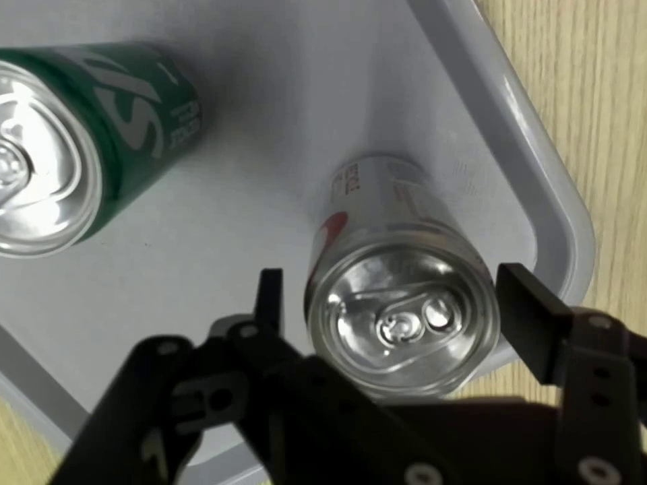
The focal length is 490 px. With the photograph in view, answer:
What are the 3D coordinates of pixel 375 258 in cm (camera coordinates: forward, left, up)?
(13.8, -1.4, -0.4)

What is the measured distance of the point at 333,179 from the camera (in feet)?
0.754

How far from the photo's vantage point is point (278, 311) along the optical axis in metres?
0.131

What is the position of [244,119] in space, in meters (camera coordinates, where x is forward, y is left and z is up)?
(0.223, 0.036, 0.056)

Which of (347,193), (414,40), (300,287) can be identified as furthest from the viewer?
(300,287)

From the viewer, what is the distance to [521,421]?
0.091 metres

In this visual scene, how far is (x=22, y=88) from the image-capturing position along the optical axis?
118 millimetres

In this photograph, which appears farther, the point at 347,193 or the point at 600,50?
the point at 600,50

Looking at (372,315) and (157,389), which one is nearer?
(157,389)

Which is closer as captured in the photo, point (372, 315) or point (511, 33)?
point (372, 315)

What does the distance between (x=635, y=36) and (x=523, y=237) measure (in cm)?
9.6

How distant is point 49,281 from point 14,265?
0.020 metres

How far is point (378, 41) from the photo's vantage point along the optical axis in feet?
0.691

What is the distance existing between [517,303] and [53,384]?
0.848ft

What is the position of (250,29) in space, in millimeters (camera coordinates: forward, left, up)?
(209, 32, 91)

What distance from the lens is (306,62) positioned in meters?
0.214

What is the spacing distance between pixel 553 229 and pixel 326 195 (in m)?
0.106

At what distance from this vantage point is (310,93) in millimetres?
219

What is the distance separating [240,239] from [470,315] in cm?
13.5

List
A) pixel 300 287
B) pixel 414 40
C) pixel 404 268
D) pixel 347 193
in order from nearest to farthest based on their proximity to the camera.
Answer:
pixel 404 268 → pixel 347 193 → pixel 414 40 → pixel 300 287

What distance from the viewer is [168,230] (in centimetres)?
24.4

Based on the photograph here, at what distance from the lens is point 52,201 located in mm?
130

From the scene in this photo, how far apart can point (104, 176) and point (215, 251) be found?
0.122 meters
